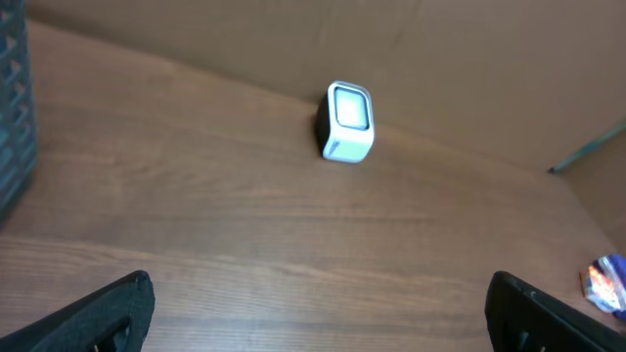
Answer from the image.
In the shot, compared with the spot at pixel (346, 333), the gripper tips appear higher.
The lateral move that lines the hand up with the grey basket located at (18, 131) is 10.4 inches left.
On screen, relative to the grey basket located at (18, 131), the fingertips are lower.
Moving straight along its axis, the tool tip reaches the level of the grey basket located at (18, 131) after 7.8 inches.
